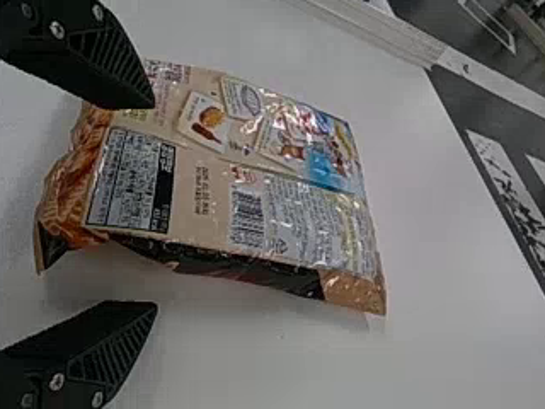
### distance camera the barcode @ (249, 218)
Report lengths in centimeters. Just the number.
20.5

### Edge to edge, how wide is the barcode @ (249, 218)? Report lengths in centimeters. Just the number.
1.8

